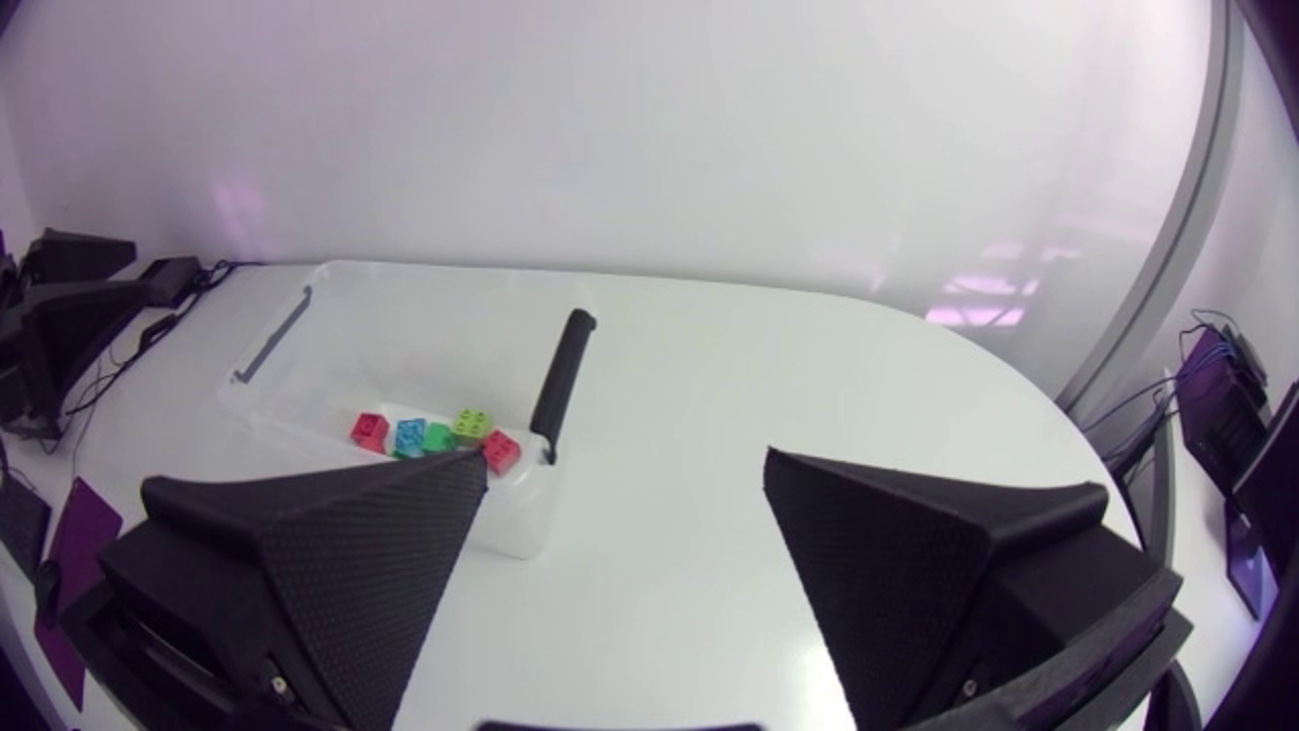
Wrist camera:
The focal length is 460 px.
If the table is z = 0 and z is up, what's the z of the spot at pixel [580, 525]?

0.0 cm

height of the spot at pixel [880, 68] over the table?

33.8 cm

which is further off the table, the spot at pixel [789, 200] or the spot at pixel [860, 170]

the spot at pixel [860, 170]

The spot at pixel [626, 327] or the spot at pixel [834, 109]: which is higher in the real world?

the spot at pixel [834, 109]

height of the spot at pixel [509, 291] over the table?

16.7 cm

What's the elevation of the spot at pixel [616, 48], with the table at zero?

31.7 cm

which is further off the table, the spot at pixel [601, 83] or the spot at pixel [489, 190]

the spot at pixel [601, 83]

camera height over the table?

38.7 cm

